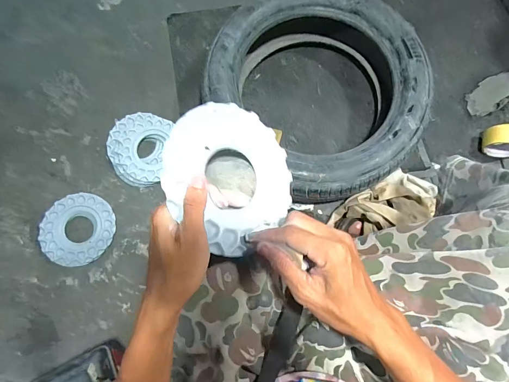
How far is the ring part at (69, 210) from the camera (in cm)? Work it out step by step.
Edges: (38, 229), (116, 229)
Actual span: about 18.8 cm
Span in pixels = 116 - 38 = 78 px
Focal length: about 310 px
Depth = focal length * actual span / span in pixels = 310 * 18.8 / 78 = 74.7 cm
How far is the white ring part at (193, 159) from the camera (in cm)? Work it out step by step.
Edges: (225, 103), (225, 256)
Actual span: about 17.6 cm
Span in pixels = 256 - 103 = 153 px
Depth = focal length * actual span / span in pixels = 310 * 17.6 / 153 = 35.7 cm
